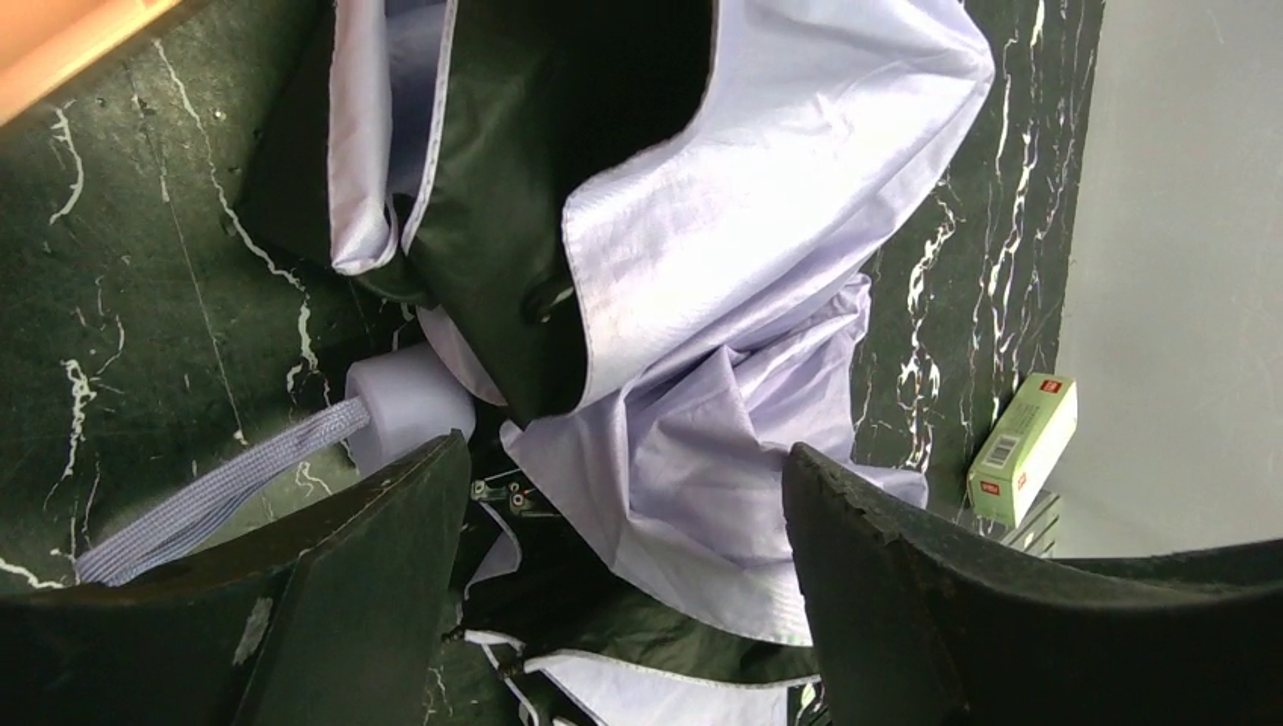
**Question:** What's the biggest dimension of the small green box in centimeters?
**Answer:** Approximately 12.6 centimetres

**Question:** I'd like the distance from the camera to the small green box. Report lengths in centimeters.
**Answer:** Approximately 47.9 centimetres

